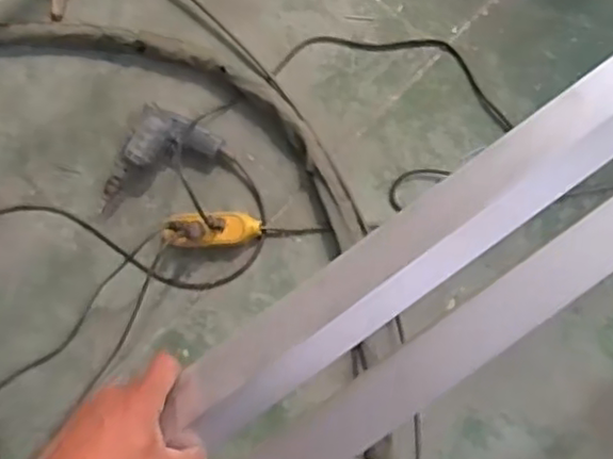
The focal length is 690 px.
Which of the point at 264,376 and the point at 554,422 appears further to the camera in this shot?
the point at 554,422

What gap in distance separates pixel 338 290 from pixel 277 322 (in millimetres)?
56

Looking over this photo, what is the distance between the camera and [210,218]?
1.136 m

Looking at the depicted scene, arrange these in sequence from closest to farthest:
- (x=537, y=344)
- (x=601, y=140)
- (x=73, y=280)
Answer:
1. (x=601, y=140)
2. (x=537, y=344)
3. (x=73, y=280)

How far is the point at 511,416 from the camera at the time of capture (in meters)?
1.073

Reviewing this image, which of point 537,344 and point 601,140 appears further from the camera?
point 537,344

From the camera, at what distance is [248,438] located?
600mm

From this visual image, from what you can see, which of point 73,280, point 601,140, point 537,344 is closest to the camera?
point 601,140

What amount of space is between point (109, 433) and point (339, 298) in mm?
198

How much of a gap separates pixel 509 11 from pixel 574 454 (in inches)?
27.92

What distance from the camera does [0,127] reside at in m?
1.269

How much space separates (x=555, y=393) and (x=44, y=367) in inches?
32.88

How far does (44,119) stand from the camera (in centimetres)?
125.2

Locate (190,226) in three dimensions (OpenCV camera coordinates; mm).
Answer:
(-185, -8, 1134)

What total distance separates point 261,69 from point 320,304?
0.684 metres

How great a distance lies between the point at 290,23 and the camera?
1170 millimetres

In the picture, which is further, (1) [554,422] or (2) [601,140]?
(1) [554,422]

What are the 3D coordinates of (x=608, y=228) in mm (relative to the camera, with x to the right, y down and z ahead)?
(257, -1, 574)

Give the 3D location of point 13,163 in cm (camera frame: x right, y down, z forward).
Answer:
(-51.5, -12.0, 125.2)

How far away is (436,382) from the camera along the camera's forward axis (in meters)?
0.610

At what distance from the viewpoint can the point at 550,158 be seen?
55.7cm

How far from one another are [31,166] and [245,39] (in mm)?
440

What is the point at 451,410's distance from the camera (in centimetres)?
108.0
